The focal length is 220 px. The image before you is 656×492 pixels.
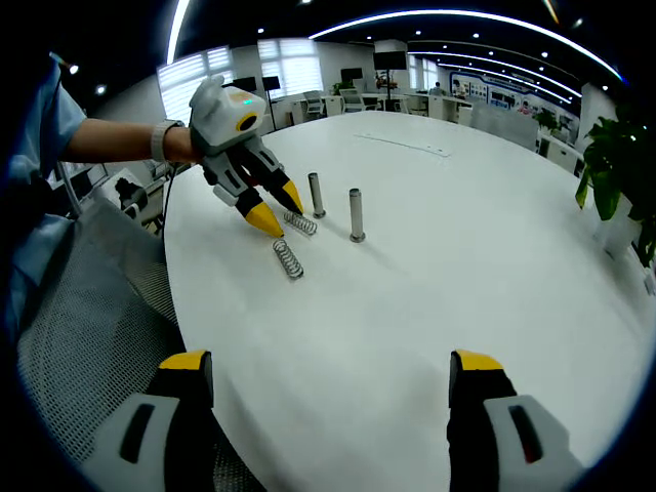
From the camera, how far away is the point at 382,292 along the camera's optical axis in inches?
7.44

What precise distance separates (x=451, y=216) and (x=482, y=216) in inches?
2.11

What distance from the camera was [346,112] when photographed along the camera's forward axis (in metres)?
3.15

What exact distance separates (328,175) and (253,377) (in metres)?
0.35

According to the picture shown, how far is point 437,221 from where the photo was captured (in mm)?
254

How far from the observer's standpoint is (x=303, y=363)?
149 millimetres

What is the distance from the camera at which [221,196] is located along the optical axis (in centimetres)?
21.6

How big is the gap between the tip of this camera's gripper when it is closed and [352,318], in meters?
0.05

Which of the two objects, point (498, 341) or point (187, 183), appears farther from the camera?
point (187, 183)

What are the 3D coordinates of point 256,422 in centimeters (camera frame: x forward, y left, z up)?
(11.4, 5.5, -12.2)

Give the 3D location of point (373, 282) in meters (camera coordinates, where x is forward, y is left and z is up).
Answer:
(0.199, -0.038, -0.027)

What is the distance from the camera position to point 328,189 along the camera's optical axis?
34.4cm

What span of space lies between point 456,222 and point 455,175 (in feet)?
0.55

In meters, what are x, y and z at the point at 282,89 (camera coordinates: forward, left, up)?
(3.755, 1.125, 3.696)

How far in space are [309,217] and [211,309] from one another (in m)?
0.17

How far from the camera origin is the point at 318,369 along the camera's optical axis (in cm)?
14.5

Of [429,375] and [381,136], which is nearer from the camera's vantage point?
[429,375]

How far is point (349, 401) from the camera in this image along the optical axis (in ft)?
0.41

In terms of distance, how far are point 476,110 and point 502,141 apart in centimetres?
51.2

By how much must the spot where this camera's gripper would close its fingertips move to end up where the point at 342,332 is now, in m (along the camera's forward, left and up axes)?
(0.040, -0.004, -0.001)

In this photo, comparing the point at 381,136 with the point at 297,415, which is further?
the point at 381,136

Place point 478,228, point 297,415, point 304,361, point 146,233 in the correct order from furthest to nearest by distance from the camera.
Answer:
point 146,233, point 478,228, point 304,361, point 297,415

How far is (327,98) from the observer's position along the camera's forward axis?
10.392 feet

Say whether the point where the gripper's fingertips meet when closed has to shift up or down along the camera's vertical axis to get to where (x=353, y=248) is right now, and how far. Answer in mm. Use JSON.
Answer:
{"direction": "up", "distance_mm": 68}

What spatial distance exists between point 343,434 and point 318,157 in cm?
50.5

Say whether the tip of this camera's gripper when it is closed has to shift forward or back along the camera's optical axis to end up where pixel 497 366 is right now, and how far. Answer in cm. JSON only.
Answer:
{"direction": "back", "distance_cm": 5.7}

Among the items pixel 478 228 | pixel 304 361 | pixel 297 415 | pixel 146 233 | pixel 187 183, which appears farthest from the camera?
pixel 187 183
